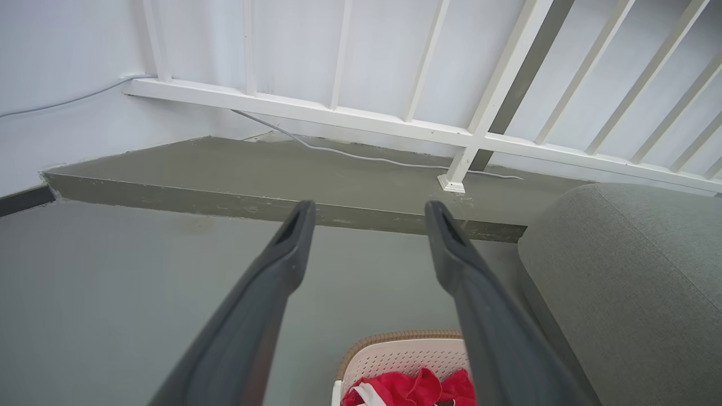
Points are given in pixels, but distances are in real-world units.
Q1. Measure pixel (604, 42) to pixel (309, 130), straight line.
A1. It's about 31.7 inches.

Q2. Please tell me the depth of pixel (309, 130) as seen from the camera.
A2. Around 36.4 inches.

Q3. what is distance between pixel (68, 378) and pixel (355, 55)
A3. Looks like 36.0 inches.

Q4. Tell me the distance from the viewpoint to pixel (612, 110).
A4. Close to 34.2 inches.

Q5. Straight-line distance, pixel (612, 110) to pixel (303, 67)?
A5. Straight line: 39.4 inches.

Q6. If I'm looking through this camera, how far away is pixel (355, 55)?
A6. I'd say 32.0 inches.

